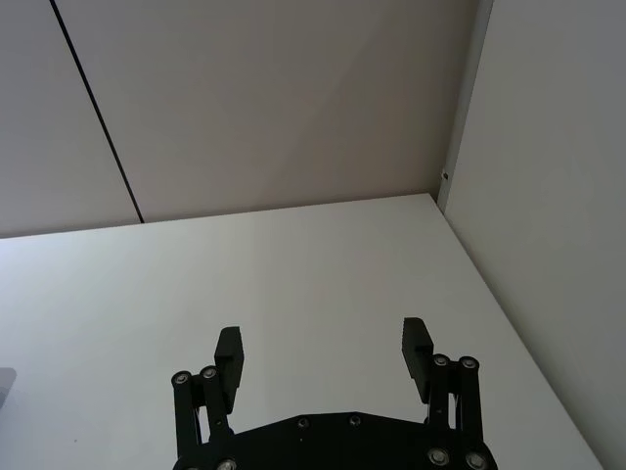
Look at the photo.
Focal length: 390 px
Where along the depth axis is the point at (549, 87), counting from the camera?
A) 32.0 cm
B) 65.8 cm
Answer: A
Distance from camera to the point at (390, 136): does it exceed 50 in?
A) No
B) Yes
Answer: A
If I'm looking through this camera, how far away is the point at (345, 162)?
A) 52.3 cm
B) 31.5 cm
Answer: A
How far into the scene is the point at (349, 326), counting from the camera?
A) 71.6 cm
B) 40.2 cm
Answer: B
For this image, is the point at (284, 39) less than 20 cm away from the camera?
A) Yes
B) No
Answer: B
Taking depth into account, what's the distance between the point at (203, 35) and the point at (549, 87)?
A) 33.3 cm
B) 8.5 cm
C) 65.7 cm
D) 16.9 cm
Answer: A
